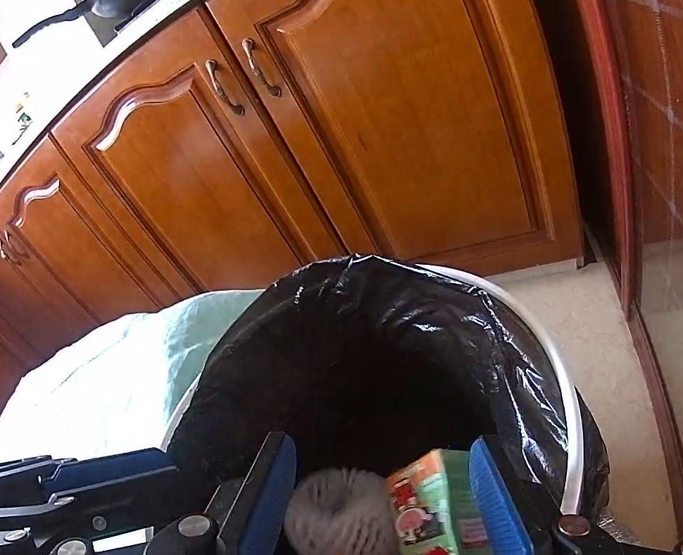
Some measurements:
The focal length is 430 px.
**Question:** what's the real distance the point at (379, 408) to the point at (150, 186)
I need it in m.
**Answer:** 0.735 meters

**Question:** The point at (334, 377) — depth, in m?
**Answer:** 0.259 meters

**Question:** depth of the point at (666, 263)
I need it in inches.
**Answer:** 16.8 inches

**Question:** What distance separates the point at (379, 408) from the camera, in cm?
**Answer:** 27.3 centimeters

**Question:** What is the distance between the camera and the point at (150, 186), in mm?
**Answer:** 814 millimeters

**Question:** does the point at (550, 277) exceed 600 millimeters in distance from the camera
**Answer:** Yes

